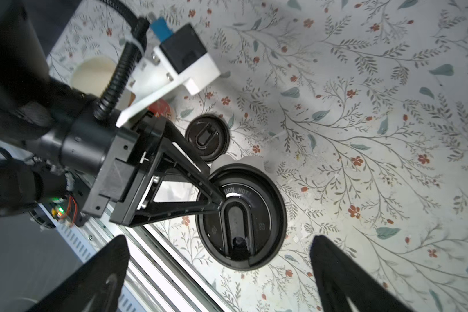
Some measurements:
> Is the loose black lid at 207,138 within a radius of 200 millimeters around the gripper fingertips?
nope
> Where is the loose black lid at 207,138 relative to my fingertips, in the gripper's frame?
left: 32 millimeters, down: 78 millimeters, forward: 260 millimeters
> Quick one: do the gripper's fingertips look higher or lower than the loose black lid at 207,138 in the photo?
lower
